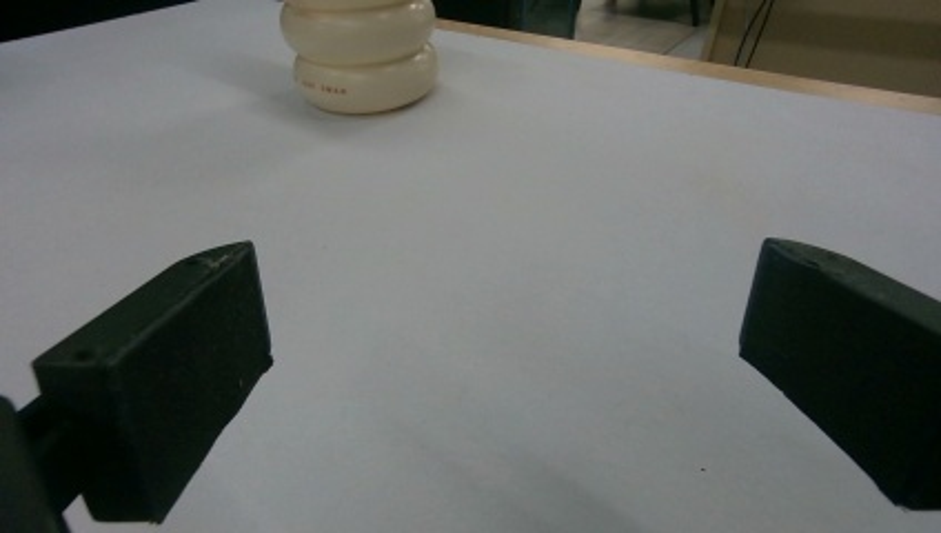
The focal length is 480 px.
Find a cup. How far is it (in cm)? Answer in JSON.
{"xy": [358, 54], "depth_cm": 29.9}
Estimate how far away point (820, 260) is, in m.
0.075
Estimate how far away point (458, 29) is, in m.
0.523
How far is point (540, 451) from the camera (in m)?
0.144
